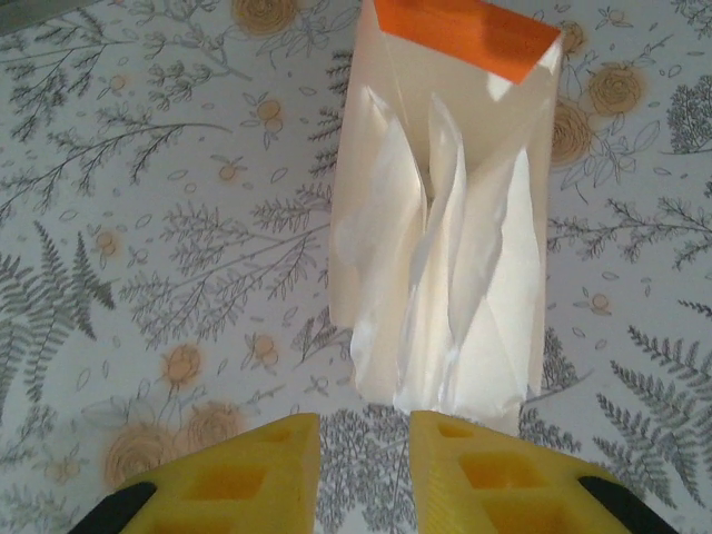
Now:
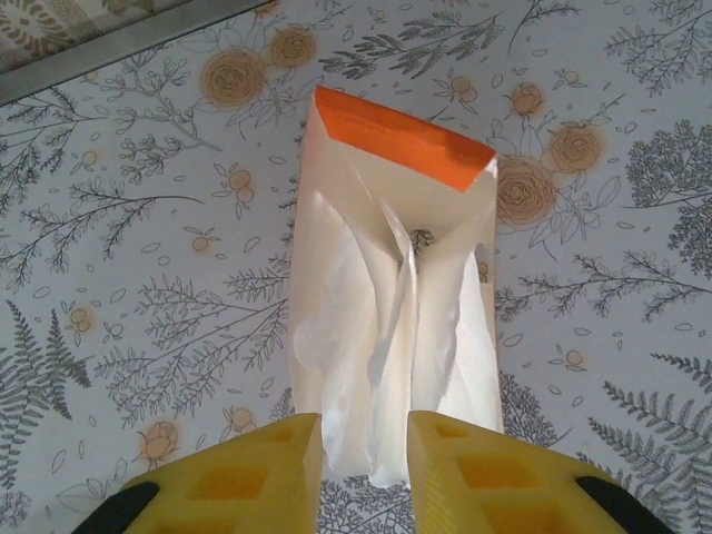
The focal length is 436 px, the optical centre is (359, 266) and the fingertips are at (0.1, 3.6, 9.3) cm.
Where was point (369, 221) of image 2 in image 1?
[416, 124]
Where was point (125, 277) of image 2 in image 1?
[151, 203]
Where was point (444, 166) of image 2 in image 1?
[501, 55]
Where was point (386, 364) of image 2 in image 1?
[426, 265]
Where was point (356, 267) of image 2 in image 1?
[400, 168]
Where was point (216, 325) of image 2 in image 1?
[240, 254]
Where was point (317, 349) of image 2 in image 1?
[356, 247]
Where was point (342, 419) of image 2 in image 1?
[371, 335]
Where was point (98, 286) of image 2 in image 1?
[124, 211]
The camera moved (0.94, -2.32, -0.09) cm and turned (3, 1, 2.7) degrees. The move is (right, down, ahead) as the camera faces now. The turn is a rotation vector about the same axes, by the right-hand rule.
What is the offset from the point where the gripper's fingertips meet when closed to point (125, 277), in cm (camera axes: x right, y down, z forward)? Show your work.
In image 1: (151, 203)
Lens distortion: small
Without the rotation = (151, 203) rotated by (-3, -1, -2.7) degrees = (141, 236)
Parallax in y = 236 - 277 = -41 px
Pixels from centre = 236 - 266 = -30 px
Depth = (focal length * move down - pixels from centre * move ahead) / parallax = (436 * (-2.32) - (-30) * (-0.09)) / (-41) = (-1011.52 - 2.7) / (-41) = -1014.22 / (-41) = 24.7 cm
Right of the camera = (x - centre x) * depth / focal length = (125 - 359) * 24.7 / 436 = -13.3 cm
Down from the camera = (y - centre y) * depth / focal length = (277 - 266) * 24.7 / 436 = 0.6 cm
Offset = (right, down, depth) - fingertips = (-13.3, 0.6, 24.7) - (0.1, 3.6, 9.3) = (-13.4, -3.0, 15.4) cm
Between the fingers? no
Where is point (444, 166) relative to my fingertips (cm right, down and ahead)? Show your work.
In image 1: (501, 55)
Lens distortion: small
Without the rotation = (501, 55) rotated by (-3, -1, -2.7) degrees = (480, 77)
Parallax in y = 77 - 166 = -89 px
Pixels from centre = 77 - 266 = -189 px
Depth = (focal length * move down - pixels from centre * move ahead) / parallax = (436 * (-2.32) - (-189) * (-0.09)) / (-89) = (-1011.52 - 17.01) / (-89) = -1028.53 / (-89) = 11.6 cm
Right of the camera = (x - centre x) * depth / focal length = (444 - 359) * 11.6 / 436 = 2.3 cm
Down from the camera = (y - centre y) * depth / focal length = (166 - 266) * 11.6 / 436 = -2.7 cm
Offset = (right, down, depth) - fingertips = (2.3, -2.7, 11.6) - (0.1, 3.6, 9.3) = (2.2, -6.3, 2.3) cm
Between the fingers? no
